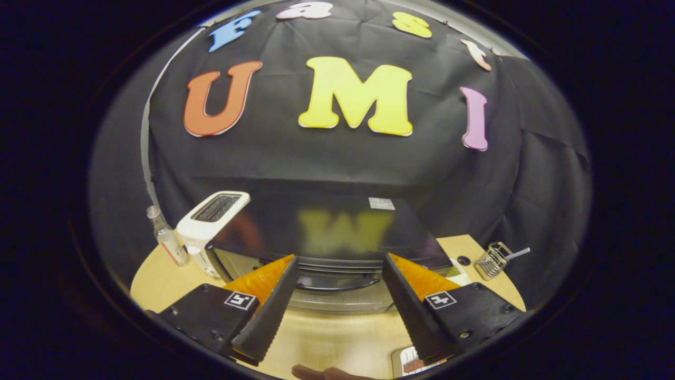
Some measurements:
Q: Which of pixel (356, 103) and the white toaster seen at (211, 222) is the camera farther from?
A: Pixel (356, 103) is more distant.
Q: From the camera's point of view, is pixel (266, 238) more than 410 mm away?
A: no
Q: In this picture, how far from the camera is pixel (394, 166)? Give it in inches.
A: Depth: 19.9 in.
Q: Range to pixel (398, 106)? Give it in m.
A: Approximately 0.441 m.
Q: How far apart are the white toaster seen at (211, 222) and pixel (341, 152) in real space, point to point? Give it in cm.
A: Roughly 39.4 cm.
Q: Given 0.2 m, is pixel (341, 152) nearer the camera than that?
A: no
